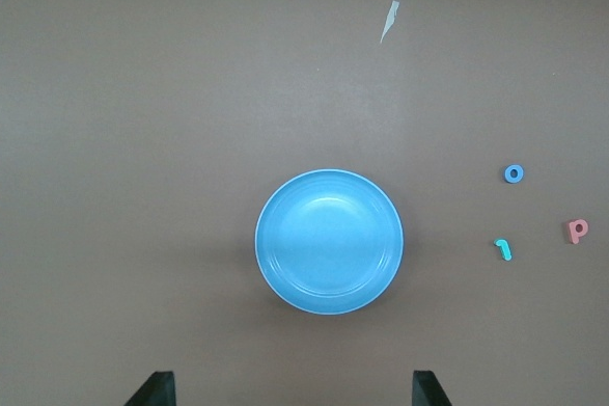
Is the blue plate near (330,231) on the left or right of the gripper as seen in the photo?
A: left
B: right
Answer: B: right
In the robot's wrist image, does the tool tip move up or down to aim at the blue plate?
A: up
B: down
Answer: A: up
How far is it, along the gripper's heading, from the fingertips to the blue plate?
A: 15.4 inches
B: 25.4 inches
Answer: A: 15.4 inches
